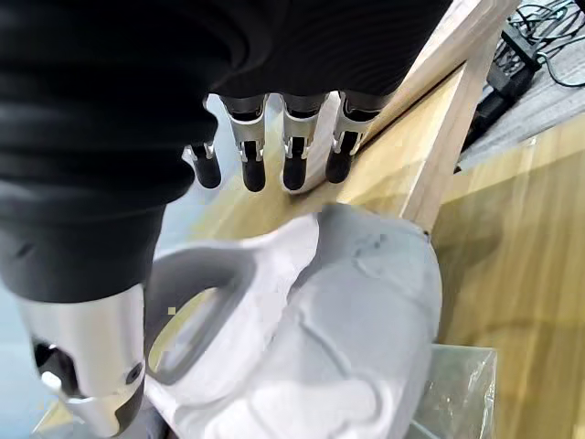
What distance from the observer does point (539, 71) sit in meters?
0.869

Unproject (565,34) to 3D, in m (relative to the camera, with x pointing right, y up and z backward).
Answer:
(0.894, 0.621, -0.870)

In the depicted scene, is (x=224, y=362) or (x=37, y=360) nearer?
(x=37, y=360)

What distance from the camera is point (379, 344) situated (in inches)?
3.19

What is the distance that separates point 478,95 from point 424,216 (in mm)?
87

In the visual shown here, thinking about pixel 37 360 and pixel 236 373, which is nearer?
pixel 37 360

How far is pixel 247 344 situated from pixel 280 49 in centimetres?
10.2

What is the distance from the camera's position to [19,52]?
0.119 ft

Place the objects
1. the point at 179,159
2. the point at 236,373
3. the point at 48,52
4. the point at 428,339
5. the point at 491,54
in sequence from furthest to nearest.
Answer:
1. the point at 491,54
2. the point at 236,373
3. the point at 428,339
4. the point at 179,159
5. the point at 48,52

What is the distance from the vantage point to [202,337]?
13.1 centimetres

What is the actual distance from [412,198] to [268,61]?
0.080 metres

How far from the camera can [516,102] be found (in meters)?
0.859

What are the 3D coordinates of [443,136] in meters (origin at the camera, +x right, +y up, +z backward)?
(0.078, 0.046, -0.137)

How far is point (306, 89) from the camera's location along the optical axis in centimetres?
7.9

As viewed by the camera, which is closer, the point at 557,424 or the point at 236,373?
the point at 236,373

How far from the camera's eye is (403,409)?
0.250ft

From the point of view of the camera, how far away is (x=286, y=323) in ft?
0.300

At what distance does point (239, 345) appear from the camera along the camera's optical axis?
0.391ft

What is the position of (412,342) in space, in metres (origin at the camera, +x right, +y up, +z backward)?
(0.037, -0.030, -0.081)

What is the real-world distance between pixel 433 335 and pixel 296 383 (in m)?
0.043

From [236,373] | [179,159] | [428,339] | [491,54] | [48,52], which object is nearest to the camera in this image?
[48,52]

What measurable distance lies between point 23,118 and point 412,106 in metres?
0.213

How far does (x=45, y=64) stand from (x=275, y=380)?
85 millimetres
